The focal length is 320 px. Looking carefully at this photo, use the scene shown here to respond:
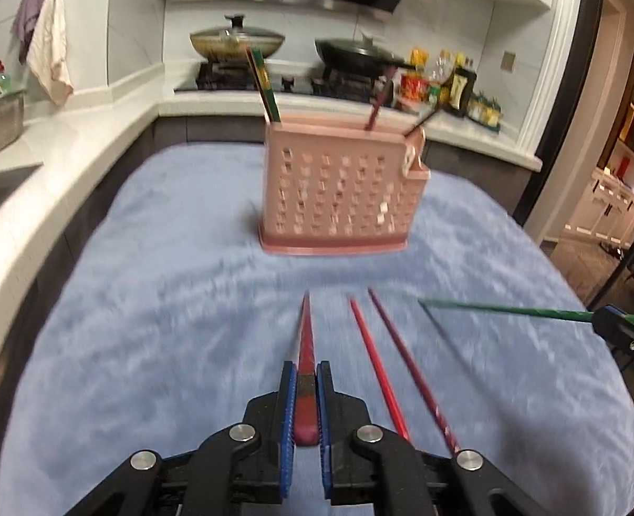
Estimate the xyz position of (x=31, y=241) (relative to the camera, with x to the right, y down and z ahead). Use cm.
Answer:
(-31.1, -2.7, 25.1)

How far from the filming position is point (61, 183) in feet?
1.107

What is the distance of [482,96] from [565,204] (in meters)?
1.492

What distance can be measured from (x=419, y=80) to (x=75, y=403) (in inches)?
56.85

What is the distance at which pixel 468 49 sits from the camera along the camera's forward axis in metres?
1.223

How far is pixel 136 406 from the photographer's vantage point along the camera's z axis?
194 mm

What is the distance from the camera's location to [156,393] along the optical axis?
20.6cm

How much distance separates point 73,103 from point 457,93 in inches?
52.55

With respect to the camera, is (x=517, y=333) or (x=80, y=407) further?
(x=517, y=333)

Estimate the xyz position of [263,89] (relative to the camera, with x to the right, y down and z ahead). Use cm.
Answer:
(-4.5, -14.6, 25.0)

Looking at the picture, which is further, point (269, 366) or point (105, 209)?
point (105, 209)

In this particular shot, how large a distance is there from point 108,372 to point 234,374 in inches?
4.13

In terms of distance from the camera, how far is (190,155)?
1.817ft

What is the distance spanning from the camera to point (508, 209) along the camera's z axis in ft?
3.793

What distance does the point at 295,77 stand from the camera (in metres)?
1.149

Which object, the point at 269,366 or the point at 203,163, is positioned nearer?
the point at 269,366

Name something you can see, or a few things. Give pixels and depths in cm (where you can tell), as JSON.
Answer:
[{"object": "pink perforated plastic utensil basket", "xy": [340, 197], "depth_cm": 33.8}, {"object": "blue plush-covered counter", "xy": [159, 323], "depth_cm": 25.7}, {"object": "dark red chopstick", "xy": [306, 365]}]

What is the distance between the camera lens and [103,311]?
255mm
